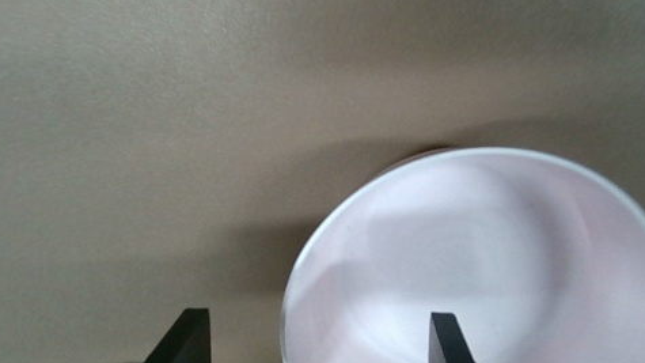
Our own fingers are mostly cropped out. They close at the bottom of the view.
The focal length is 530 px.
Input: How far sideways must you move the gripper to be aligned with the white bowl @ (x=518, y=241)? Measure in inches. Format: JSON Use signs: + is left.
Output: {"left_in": -2.8}
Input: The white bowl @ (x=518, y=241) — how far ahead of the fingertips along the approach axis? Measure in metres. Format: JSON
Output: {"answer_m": 0.030}
